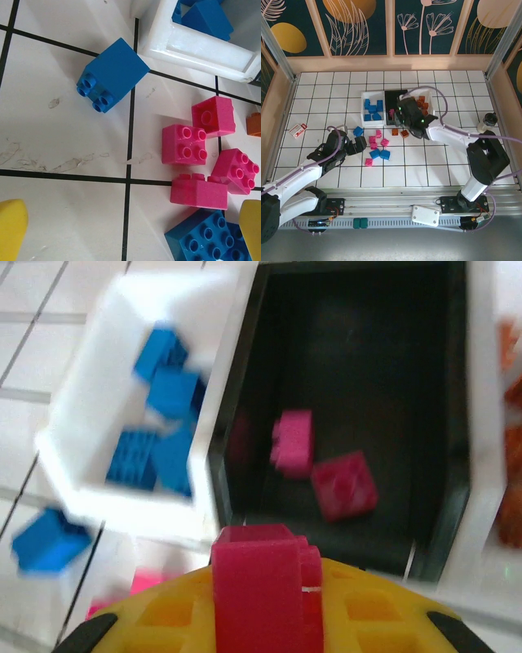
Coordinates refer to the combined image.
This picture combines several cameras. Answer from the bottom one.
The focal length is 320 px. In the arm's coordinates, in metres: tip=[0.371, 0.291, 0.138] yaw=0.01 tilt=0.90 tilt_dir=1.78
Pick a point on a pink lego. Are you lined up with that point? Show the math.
Pink lego: at (257, 567)
Where the gripper would land if it went straight down: (268, 579)
Offset right in the picture ≈ 0.007 m (measured in the arm's xy plane; from this camera angle, the point appears left of the landing spot)
Offset up in the picture ≈ 0.001 m
Picture right, in the arm's axes = (cos(yaw), sin(yaw)) = (cos(0.01), sin(0.01)) = (1.000, 0.010)
Picture up, in the arm's axes = (-sin(yaw), cos(yaw)) = (-0.010, 1.000)
Move = offset right × picture right + offset up × picture up = 0.007 × (1.000, 0.010) + 0.001 × (-0.010, 1.000) = (0.007, 0.001) m
Target = tip + move = (0.371, 0.291) + (0.007, 0.001) = (0.378, 0.292) m
Length of the move = √(0.007² + 0.001²) = 0.007 m
Lined up (within 0.02 m)? 0.007 < 0.02, so yes
